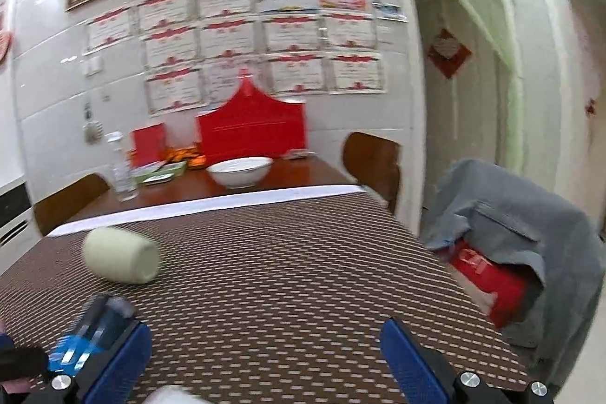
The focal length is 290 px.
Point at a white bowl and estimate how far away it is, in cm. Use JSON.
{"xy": [241, 172], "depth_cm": 71.0}
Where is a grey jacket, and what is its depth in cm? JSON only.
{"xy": [510, 219], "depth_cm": 41.1}
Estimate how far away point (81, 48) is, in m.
0.952
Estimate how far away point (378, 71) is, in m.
1.116
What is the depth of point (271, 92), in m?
1.152
